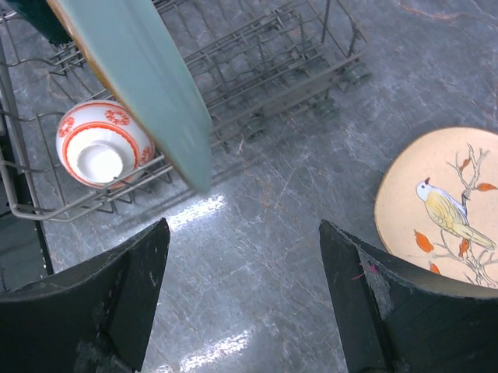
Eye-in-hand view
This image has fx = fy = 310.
> Compute the distance along the gripper's forward axis from the finger tips to the bowl located at (101, 144). Answer in inches. Spell it out.
Seven inches
> How far does the bowl located at (101, 144) sit to either side of the jaws (inches)? Spell it out.
Left by six inches
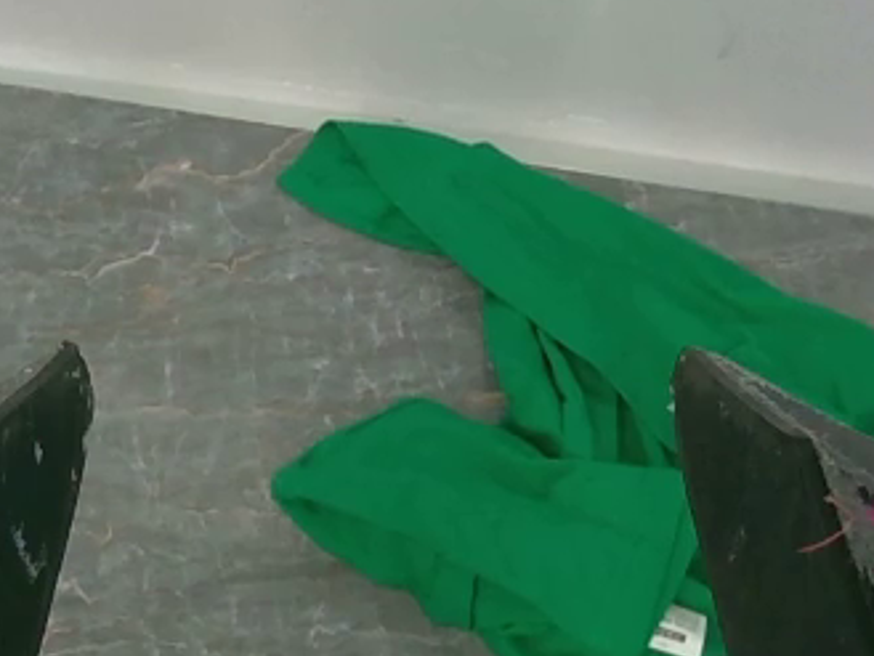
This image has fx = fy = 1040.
> Compute the distance along the gripper's forward axis from the finger tips to the green cloth located at (537, 527). Answer in inches. Spell it out.
Five inches
